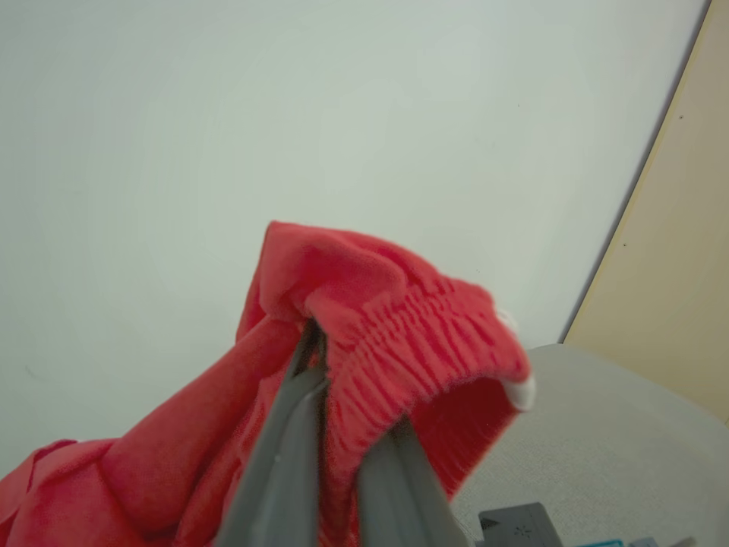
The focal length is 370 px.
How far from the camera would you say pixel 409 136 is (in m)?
0.724

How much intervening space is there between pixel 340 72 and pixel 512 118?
0.488 m

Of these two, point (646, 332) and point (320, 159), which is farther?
point (646, 332)

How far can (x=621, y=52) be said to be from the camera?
3.636 ft

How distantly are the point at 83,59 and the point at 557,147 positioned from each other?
42.51 inches

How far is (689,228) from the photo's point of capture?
45.06 inches

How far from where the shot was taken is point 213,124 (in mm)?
491

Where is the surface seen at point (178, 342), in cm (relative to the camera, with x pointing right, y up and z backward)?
(-29.3, -10.8, -55.5)

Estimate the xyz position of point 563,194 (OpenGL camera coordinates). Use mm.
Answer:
(600, 240, -1196)

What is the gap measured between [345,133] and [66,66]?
389mm

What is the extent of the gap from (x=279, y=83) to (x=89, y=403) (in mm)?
543

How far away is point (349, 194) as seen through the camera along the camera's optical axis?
0.681 meters

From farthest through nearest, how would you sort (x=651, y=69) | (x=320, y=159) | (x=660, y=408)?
(x=651, y=69), (x=660, y=408), (x=320, y=159)

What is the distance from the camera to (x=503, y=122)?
0.886 meters

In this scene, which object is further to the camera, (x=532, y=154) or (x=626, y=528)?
(x=532, y=154)

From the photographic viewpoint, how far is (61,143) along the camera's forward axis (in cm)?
38.6

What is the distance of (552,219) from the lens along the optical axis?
1211 mm

